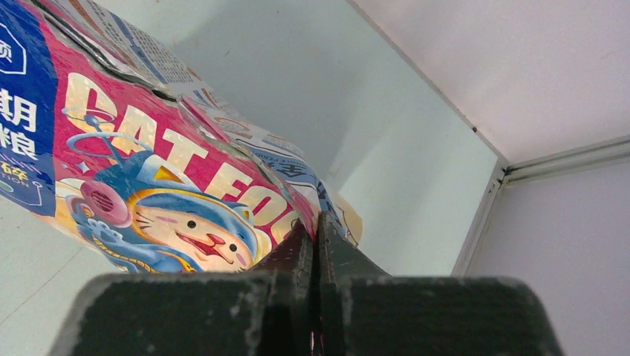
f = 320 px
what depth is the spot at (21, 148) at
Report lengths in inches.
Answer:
6.2 inches
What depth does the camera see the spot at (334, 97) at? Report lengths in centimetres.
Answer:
49.0 centimetres
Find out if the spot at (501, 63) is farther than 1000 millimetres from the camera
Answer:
nope
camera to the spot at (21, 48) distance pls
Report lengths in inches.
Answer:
4.5 inches
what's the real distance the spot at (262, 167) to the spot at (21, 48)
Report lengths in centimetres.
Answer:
9.7 centimetres
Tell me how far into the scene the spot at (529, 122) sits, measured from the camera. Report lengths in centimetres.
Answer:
55.8 centimetres
